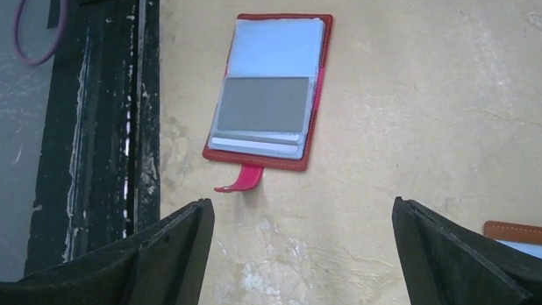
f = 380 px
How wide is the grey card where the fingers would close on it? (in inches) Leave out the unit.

2.1

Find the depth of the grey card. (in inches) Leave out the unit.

14.0

